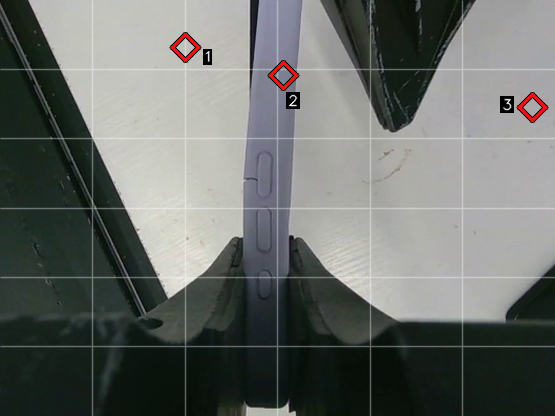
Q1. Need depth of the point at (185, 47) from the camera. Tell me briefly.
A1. 35.5 cm from the camera.

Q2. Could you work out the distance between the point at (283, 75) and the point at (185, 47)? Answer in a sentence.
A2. It's about 28.1 cm.

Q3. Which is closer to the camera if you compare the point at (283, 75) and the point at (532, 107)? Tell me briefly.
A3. Closer: the point at (283, 75)

